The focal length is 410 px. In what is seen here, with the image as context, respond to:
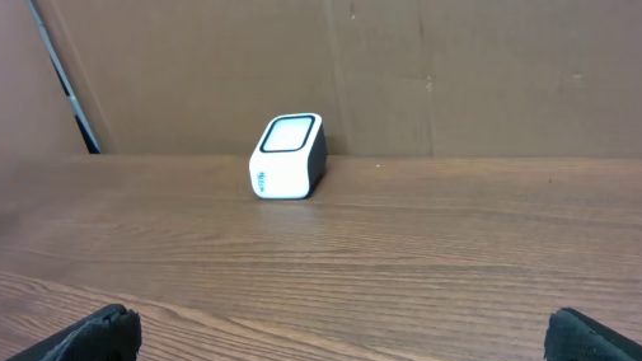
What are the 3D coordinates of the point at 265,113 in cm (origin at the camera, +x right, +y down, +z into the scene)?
(-10.0, -12.2, 76.4)

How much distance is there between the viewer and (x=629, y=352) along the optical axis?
0.067m

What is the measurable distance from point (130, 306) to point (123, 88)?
64.5cm

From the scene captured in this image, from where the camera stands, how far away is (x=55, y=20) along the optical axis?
3.089ft

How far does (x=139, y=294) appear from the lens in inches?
17.93

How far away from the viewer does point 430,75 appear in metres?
0.588

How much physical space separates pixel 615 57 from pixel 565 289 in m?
0.317

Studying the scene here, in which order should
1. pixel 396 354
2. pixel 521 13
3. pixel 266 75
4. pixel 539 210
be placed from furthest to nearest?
pixel 266 75 > pixel 521 13 > pixel 539 210 > pixel 396 354

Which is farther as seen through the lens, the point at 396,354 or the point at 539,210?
the point at 539,210

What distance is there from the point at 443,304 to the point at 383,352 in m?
0.071

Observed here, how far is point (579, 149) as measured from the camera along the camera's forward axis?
21.27 inches

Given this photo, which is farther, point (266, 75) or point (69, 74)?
point (69, 74)

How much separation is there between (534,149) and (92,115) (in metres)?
0.996

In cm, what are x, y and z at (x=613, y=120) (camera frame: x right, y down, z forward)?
(38.0, -7.9, 50.5)

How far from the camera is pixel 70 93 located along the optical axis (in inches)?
41.44

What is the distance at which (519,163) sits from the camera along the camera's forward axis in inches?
22.06

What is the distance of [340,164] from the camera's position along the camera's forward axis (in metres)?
0.676

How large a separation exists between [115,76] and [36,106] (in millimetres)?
234

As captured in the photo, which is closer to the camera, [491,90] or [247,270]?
[247,270]

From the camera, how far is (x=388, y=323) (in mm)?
346

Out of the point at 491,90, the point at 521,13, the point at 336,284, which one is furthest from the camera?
the point at 491,90

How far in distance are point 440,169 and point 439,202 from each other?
9.7 cm

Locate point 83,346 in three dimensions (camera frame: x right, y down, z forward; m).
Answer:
(-0.043, 0.030, 0.078)
